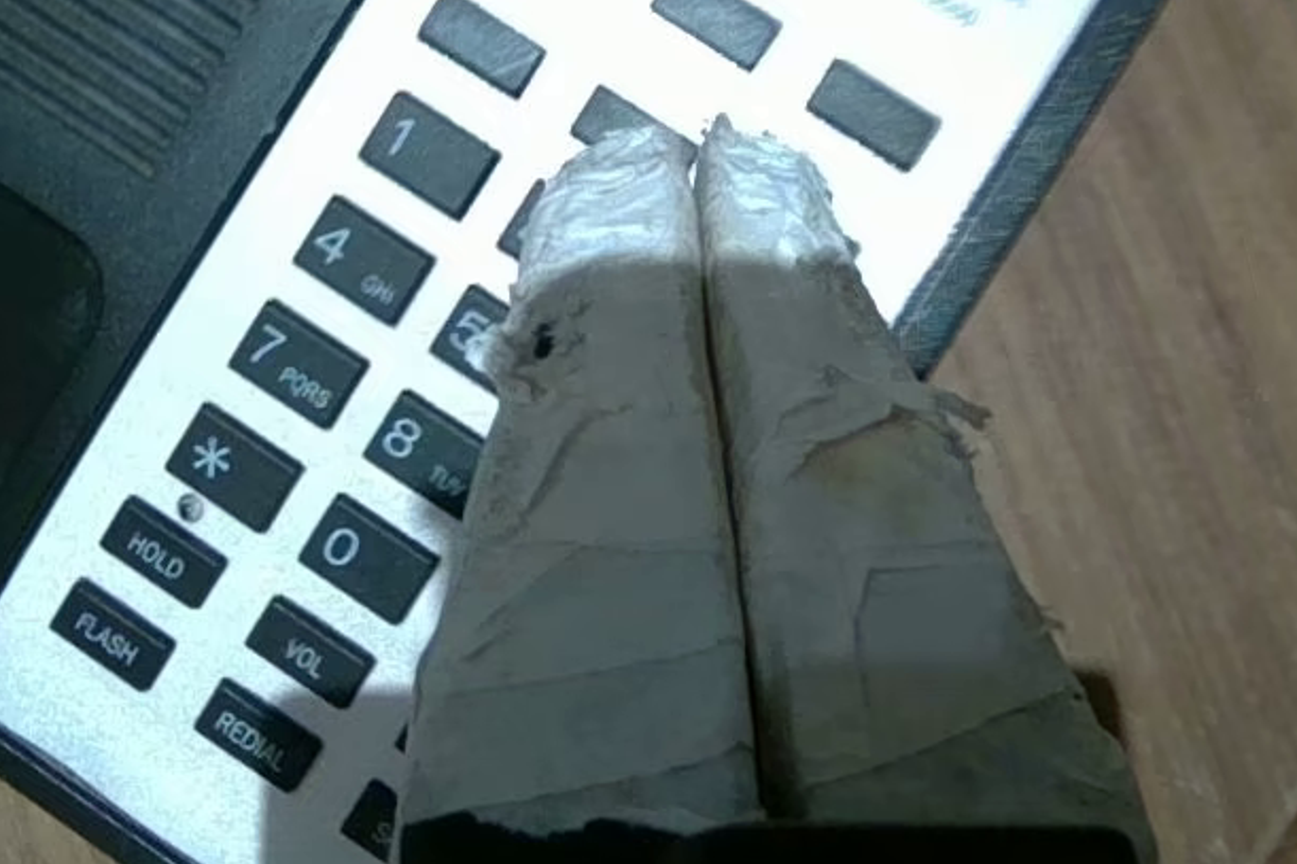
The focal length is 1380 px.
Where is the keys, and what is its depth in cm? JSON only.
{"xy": [398, 272], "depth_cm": 16.4}
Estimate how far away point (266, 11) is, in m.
0.164
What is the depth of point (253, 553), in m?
0.167
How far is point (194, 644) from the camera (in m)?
0.168
